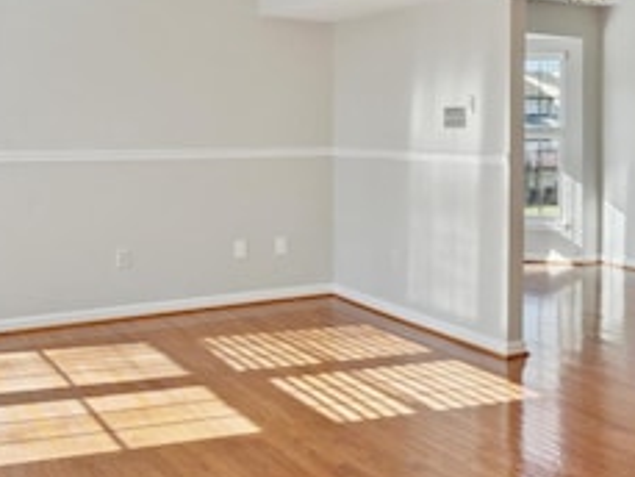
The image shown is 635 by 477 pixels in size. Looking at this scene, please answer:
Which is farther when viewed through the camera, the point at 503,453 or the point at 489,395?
the point at 489,395

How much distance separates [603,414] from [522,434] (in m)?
0.48

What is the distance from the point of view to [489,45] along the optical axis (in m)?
5.18

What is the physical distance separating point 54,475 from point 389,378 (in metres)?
1.82

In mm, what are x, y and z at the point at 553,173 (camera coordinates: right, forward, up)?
(2306, 8469, 639)

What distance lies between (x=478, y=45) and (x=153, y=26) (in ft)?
7.52

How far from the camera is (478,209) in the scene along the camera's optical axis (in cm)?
537

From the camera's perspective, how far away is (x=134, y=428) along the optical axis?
4.13 meters

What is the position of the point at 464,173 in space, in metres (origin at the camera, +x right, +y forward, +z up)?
(0.93, 5.48, 0.41)

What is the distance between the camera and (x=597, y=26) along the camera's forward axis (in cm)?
824

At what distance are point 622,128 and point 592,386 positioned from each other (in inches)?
167

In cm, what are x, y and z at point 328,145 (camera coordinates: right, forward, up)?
(10, 697, 74)

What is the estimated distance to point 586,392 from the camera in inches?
175

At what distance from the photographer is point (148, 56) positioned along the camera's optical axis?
20.3ft

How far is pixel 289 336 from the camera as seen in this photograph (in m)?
5.76

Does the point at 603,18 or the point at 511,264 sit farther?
the point at 603,18

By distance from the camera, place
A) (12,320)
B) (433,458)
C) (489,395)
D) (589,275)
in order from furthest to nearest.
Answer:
(589,275) → (12,320) → (489,395) → (433,458)

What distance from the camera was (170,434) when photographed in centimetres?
404

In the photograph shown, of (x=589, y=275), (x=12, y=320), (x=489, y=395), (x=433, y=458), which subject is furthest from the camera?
(x=589, y=275)

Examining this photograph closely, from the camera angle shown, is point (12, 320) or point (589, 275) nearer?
point (12, 320)

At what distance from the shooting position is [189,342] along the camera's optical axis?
5.63 meters

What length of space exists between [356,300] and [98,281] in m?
1.85

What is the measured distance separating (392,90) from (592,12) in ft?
10.4
